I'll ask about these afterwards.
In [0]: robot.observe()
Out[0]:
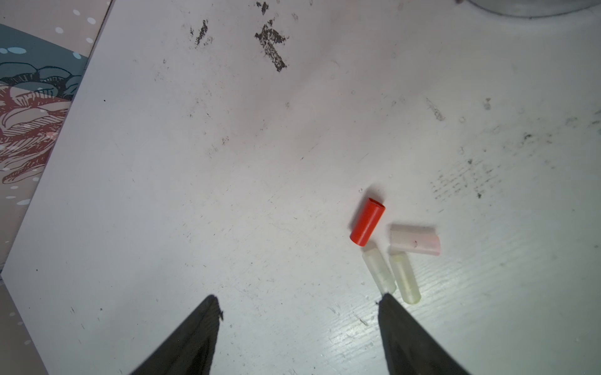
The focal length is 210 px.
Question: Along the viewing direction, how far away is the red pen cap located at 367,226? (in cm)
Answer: 18.3

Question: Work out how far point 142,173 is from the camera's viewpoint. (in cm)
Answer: 29.7

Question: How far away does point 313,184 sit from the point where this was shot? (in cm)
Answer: 21.0

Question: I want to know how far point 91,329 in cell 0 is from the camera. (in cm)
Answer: 39.4

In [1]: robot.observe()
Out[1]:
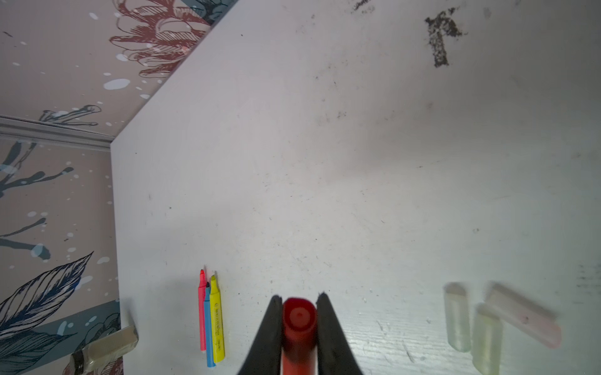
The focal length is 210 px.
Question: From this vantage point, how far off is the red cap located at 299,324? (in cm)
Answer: 7.4

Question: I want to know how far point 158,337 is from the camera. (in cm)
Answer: 45.4

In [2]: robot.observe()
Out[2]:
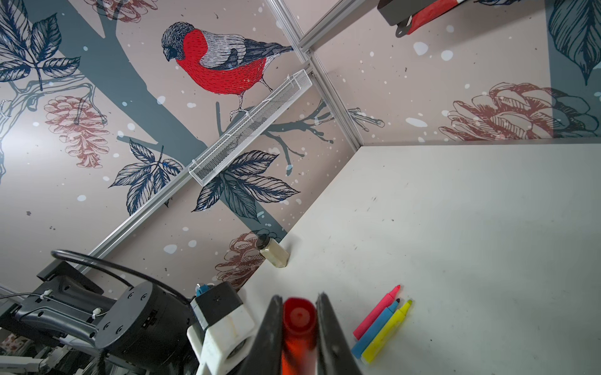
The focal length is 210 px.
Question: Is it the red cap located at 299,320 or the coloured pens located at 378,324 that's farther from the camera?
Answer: coloured pens

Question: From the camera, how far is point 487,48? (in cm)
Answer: 42.2

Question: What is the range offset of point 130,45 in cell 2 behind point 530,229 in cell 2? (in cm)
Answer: 21.2

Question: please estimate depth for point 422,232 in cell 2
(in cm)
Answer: 44.5

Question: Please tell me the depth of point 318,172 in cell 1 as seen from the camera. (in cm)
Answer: 24.9

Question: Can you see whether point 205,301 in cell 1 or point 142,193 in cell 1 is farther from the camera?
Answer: point 142,193 in cell 1

